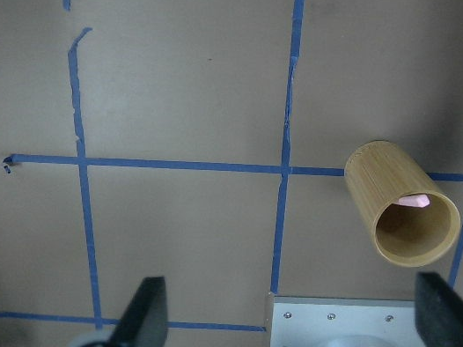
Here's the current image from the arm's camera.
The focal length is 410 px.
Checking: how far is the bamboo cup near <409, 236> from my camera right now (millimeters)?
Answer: 422 mm
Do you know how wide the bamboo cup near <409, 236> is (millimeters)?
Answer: 78 mm
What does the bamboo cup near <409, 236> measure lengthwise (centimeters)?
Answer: 14.3 cm
